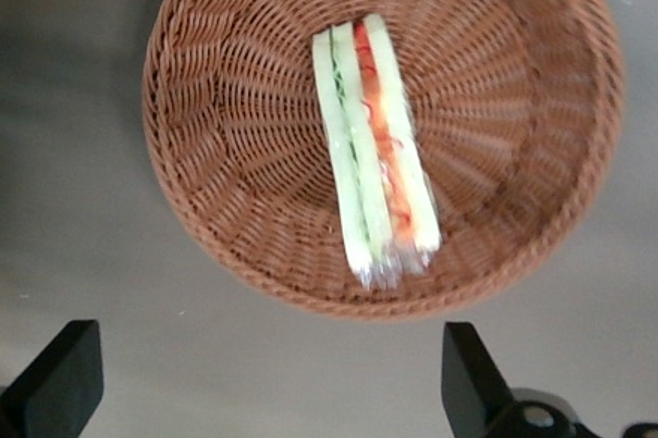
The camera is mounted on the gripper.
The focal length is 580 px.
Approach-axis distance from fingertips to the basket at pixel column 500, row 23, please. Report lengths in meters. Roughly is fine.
about 0.23m
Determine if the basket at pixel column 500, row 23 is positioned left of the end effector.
no
